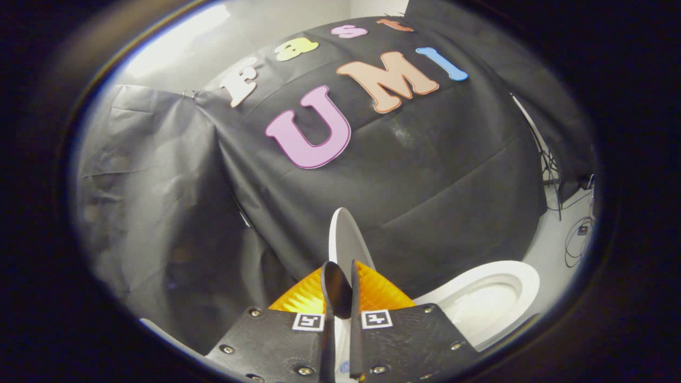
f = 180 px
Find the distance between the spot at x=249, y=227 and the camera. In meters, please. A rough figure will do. Maybe 0.56 meters.
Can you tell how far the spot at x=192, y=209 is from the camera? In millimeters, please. I'd say 371 millimeters.
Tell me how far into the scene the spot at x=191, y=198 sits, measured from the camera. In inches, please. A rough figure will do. About 15 inches from the camera.
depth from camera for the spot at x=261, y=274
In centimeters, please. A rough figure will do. Estimated at 46 centimeters.
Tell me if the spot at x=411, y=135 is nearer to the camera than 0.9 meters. Yep.
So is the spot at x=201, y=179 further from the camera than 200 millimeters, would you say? Yep.
